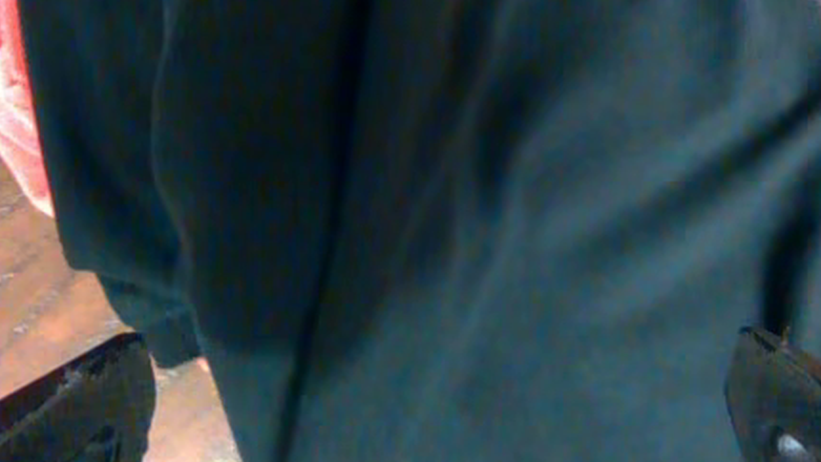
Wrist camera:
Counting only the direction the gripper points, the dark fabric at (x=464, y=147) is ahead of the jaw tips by 88 millimetres.
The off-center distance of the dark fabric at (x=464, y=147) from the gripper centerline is 8 millimetres right.
